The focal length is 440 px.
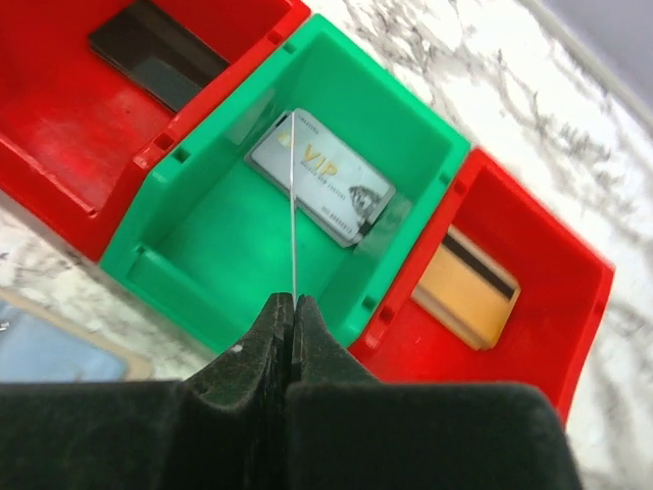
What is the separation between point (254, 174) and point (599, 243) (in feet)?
1.01

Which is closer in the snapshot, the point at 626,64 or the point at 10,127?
the point at 10,127

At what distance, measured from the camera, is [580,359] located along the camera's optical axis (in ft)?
0.82

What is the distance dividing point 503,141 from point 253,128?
0.24 metres

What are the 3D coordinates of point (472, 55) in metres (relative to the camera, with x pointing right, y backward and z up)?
(0.133, -0.407, 0.173)

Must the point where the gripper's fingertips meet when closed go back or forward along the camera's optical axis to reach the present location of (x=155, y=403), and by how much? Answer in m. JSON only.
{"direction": "back", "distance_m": 0.116}

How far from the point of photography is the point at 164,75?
0.29 meters

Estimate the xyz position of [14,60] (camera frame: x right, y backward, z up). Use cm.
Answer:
(-17.1, -23.6, 10.1)

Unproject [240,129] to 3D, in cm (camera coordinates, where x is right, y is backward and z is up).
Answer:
(-4.6, -23.6, 6.2)

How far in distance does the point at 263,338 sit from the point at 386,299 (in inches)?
4.80

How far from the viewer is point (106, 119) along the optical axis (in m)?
0.27

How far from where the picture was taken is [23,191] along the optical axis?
0.21 meters

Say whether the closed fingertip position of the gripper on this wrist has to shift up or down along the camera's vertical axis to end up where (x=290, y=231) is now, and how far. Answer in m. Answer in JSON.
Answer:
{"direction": "up", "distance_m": 0.029}

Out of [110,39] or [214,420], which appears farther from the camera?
[110,39]

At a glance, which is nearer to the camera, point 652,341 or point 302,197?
point 302,197

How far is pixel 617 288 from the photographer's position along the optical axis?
1.269 feet

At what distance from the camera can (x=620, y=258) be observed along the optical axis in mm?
399

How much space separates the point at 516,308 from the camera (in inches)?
12.63

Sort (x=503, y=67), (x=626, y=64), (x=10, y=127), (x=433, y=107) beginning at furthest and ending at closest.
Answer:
(x=626, y=64)
(x=503, y=67)
(x=433, y=107)
(x=10, y=127)

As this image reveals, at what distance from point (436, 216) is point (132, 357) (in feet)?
0.60

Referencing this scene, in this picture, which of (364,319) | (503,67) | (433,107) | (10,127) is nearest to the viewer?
(364,319)

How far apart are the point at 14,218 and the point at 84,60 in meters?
0.11

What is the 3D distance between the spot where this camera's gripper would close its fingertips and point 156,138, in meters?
0.11

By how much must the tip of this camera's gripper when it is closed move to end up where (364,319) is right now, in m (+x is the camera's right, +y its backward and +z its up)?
(0.028, -0.061, -0.015)

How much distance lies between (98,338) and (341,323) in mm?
136

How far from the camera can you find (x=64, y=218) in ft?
0.70

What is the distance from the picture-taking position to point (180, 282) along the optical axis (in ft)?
0.71
